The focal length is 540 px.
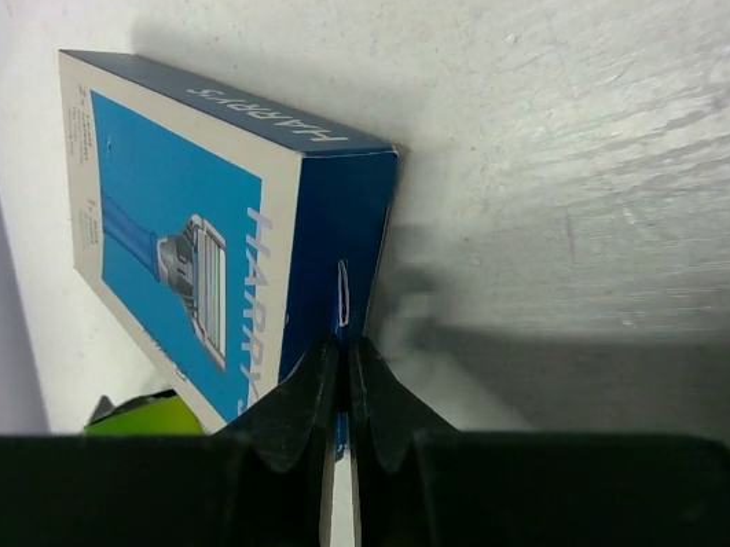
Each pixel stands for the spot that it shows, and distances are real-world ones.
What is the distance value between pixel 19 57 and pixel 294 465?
473 mm

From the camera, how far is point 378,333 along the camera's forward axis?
171mm

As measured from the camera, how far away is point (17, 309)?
1.979 ft

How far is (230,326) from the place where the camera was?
0.166 m

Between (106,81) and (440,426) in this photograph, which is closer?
(440,426)

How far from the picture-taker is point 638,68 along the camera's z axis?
10.6 centimetres

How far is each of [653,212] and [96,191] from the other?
0.220 metres

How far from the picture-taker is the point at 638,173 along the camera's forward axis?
0.109 meters

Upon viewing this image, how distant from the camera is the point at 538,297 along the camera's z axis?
130mm

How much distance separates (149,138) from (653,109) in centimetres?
15.3

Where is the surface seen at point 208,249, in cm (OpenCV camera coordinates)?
(-4.9, -0.8, 16.8)

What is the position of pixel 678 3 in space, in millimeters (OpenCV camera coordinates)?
(57, -49, 99)

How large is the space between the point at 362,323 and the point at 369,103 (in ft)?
0.217

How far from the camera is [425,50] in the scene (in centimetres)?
14.0

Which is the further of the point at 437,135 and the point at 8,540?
the point at 437,135

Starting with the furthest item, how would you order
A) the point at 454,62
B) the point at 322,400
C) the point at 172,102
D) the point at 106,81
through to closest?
the point at 106,81 > the point at 172,102 > the point at 454,62 > the point at 322,400

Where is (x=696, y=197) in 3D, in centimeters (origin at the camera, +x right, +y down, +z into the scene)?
(6.2, -1.4, 10.3)

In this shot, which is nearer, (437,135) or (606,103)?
(606,103)

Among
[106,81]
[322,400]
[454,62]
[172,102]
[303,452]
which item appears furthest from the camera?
[106,81]

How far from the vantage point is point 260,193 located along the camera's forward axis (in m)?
0.139

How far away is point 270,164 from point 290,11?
71 mm

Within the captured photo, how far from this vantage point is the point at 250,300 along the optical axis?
0.504 feet
